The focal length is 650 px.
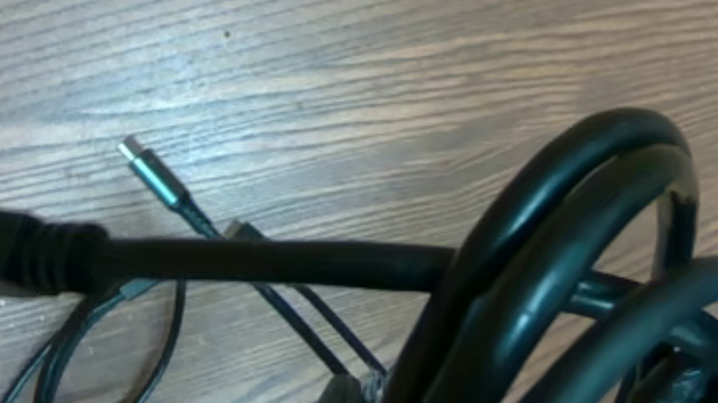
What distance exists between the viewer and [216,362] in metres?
0.355

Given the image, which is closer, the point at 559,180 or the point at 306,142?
the point at 559,180

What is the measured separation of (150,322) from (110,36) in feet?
0.495

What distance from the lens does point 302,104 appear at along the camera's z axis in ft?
1.226

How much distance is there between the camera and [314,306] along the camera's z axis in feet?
1.224

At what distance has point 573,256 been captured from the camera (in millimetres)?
71

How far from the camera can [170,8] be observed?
0.351m

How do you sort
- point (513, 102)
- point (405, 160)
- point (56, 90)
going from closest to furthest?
point (56, 90) < point (405, 160) < point (513, 102)

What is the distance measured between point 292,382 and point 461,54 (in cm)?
22.3

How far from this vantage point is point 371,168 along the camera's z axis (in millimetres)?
386

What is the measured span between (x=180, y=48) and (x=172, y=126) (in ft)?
0.140

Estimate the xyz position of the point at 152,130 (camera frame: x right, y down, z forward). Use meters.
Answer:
(-0.109, -0.038, 0.348)

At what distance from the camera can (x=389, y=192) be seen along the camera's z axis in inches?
15.32

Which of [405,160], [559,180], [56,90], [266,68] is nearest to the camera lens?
[559,180]

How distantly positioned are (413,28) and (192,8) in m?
0.132

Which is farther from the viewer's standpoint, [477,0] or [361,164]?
[477,0]

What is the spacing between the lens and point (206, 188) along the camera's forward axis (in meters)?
0.356

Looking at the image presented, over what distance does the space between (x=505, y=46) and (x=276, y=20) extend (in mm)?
150

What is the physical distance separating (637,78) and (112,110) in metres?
0.347

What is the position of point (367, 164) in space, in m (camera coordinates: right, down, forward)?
(0.006, -0.022, 0.385)

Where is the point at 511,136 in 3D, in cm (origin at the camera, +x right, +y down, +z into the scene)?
(9.9, -4.2, 41.7)

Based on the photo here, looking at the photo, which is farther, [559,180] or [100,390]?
[100,390]

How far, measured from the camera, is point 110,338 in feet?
1.111
